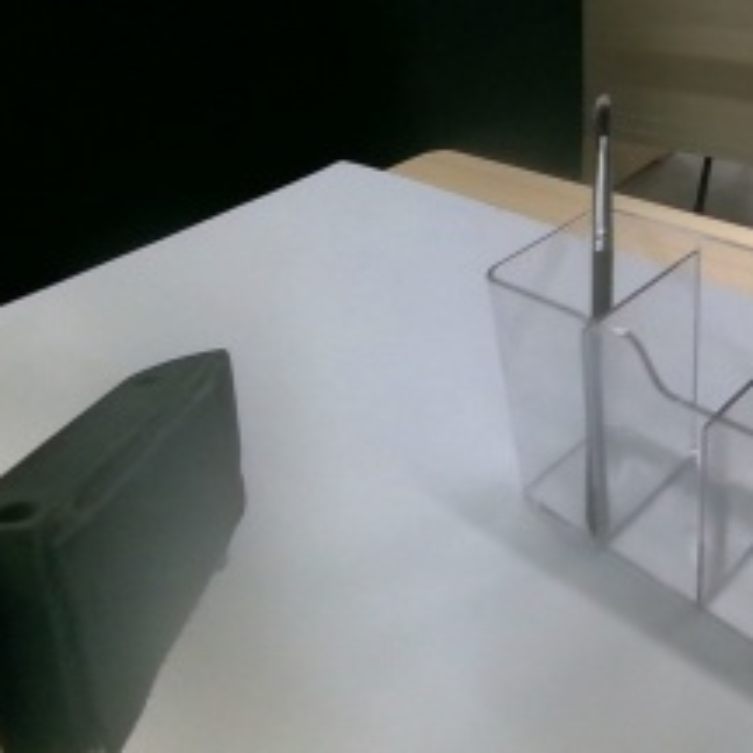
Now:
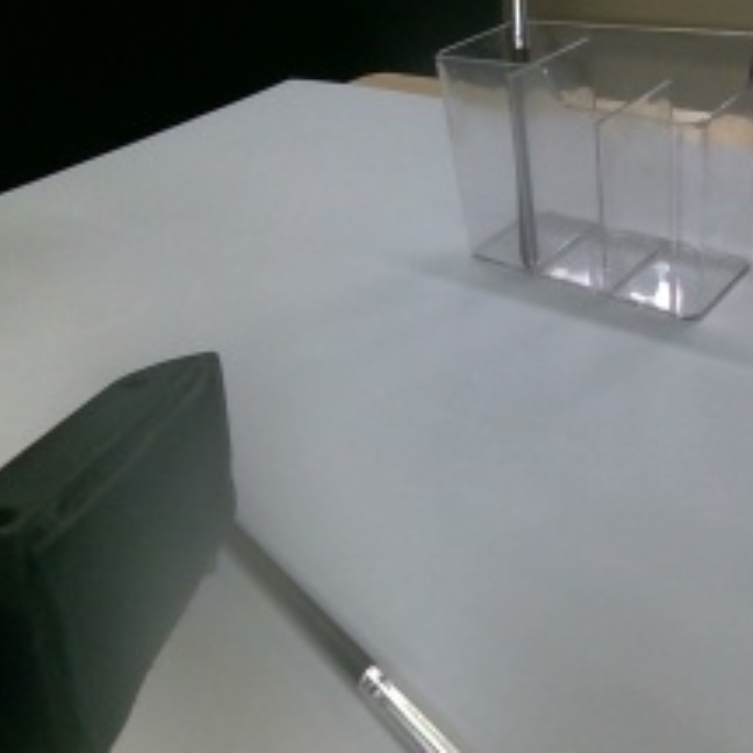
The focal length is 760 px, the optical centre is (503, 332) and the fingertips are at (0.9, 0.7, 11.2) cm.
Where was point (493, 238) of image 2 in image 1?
[551, 467]
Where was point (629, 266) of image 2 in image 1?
[732, 554]
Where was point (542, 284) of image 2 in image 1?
[612, 564]
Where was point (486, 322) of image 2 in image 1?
[536, 631]
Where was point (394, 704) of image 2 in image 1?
out of view
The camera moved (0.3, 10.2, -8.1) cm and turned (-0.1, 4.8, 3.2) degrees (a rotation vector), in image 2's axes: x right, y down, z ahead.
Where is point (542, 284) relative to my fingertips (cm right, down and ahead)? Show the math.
Match in image 1: (612, 564)
Lens distortion: small
Without the rotation = (612, 564) rotated by (0.1, -4.8, -3.2) degrees = (560, 556)
Parallax in y = 556 − 284 = 272 px
Pixels from centre = 556 − 332 = 224 px
Depth = (focal length × move down − pixels from centre × move ahead) / parallax = (760 × 10.2 − 224 × (-8.1)) / 272 = (7752 − (-1814.4)) / 272 = 9566.4 / 272 = 35.2 cm
Right of the camera = (x − centre x) × depth / focal length = (542 − 503) × 35.2 / 760 = 1.8 cm
Down from the camera = (y − centre y) × depth / focal length = (284 − 332) × 35.2 / 760 = -2.2 cm
From the fingertips = (right, down, depth) − fingertips = (1.8, -2.2, 35.2) − (0.9, 0.7, 11.2) = (0.9, -2.9, 24.0) cm
If I closed now, would that point be between the fingertips? no
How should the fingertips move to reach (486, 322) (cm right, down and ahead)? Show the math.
Match in image 1: (536, 631)
Lens distortion: small
Without the rotation = (536, 631) rotated by (0.1, -4.8, -3.2) degrees = (489, 629)
Parallax in y = 629 − 322 = 307 px
Pixels from centre = 629 − 332 = 297 px
Depth = (focal length × move down − pixels from centre × move ahead) / parallax = (760 × 10.2 − 297 × (-8.1)) / 307 = (7752 − (-2405.7)) / 307 = 10157.7 / 307 = 33.1 cm
Right of the camera = (x − centre x) × depth / focal length = (486 − 503) × 33.1 / 760 = -0.7 cm
Down from the camera = (y − centre y) × depth / focal length = (322 − 332) × 33.1 / 760 = -0.4 cm
From the fingertips = (right, down, depth) − fingertips = (-0.7, -0.4, 33.1) − (0.9, 0.7, 11.2) = (-1.6, -1.1, 21.9) cm
If I closed now, would that point be between the fingertips? no
